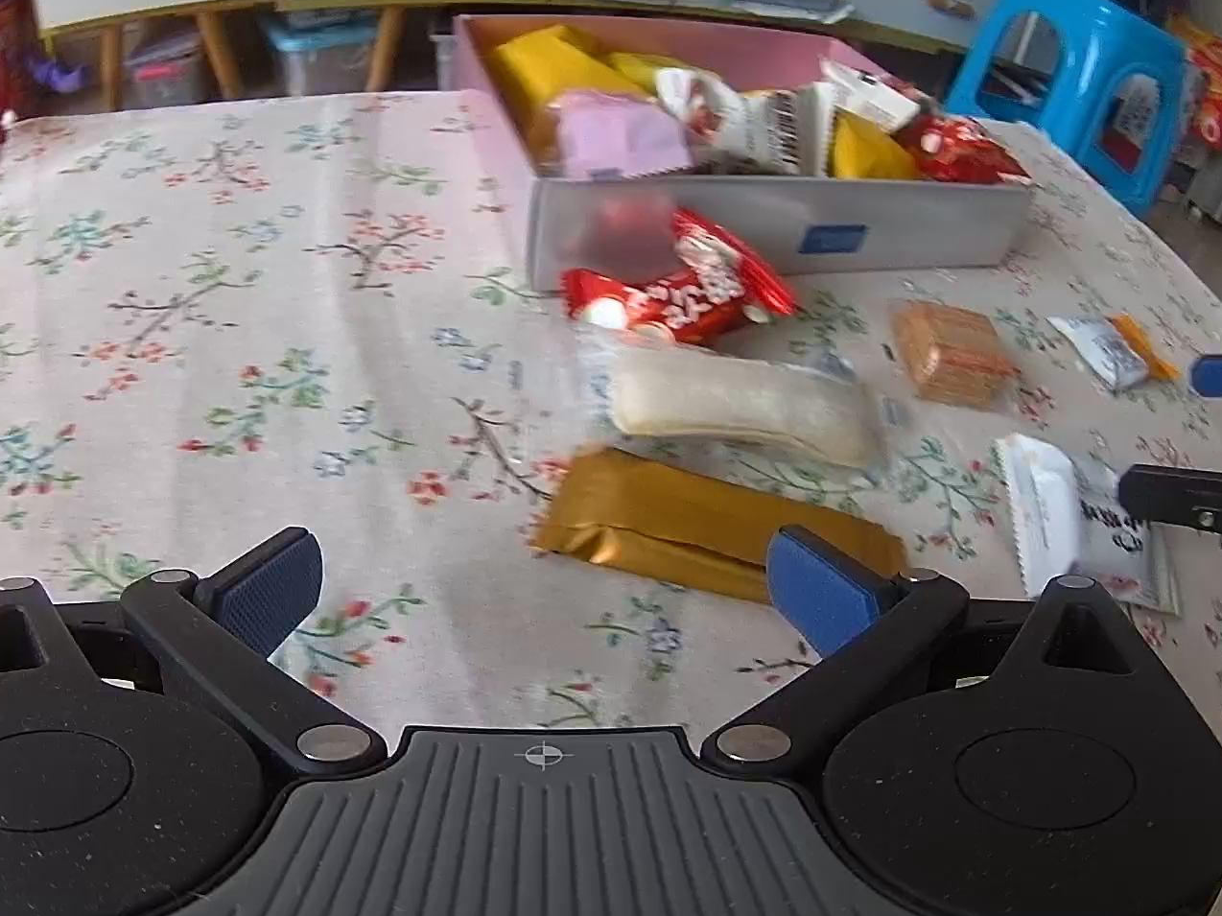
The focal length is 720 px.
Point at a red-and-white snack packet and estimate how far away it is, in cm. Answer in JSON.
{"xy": [728, 285], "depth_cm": 22.2}
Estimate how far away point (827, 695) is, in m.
0.067
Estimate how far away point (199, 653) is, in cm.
7.2
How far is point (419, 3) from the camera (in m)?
0.949
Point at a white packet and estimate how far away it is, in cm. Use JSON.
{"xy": [1069, 519], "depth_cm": 17.6}
